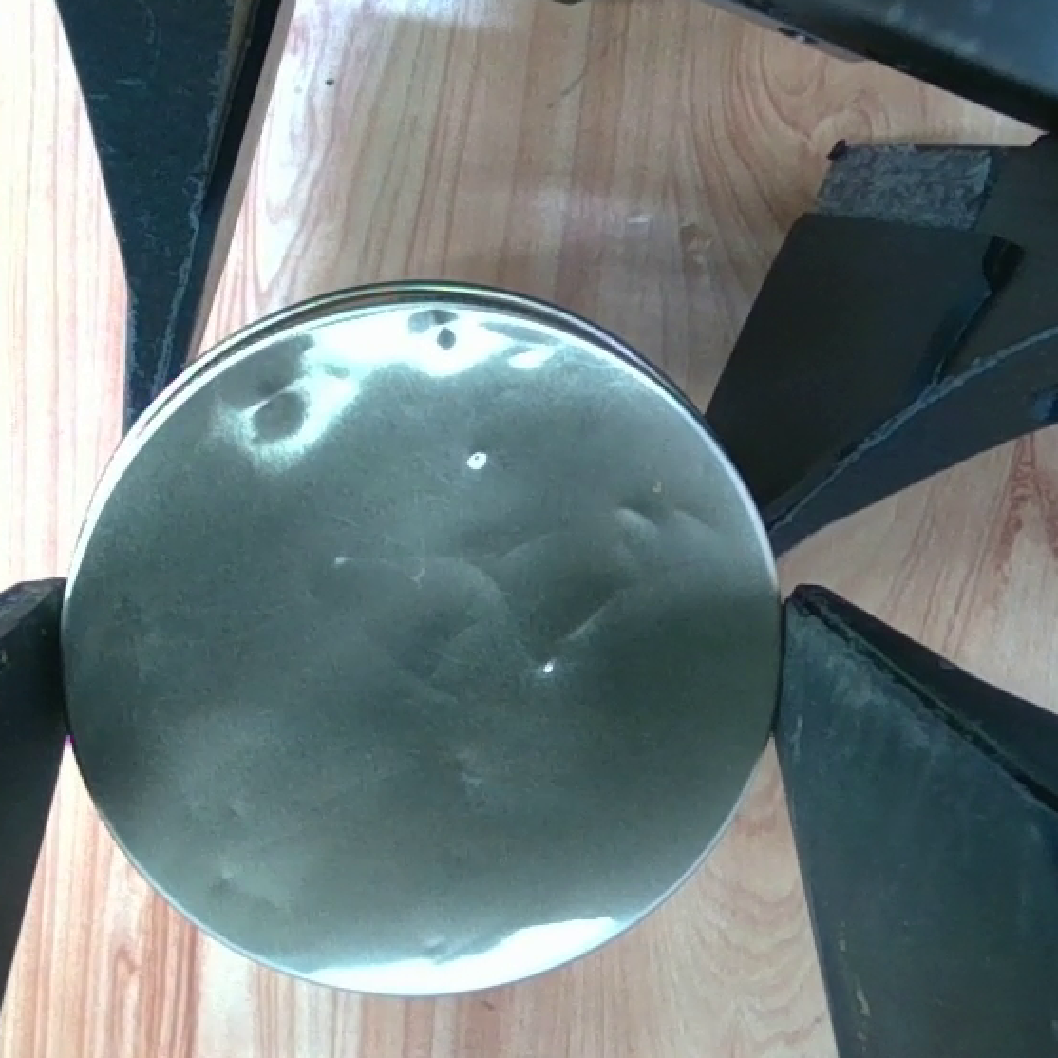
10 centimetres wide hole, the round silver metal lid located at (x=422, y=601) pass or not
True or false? True.
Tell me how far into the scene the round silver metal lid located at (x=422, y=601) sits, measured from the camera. 13.4 centimetres or so.
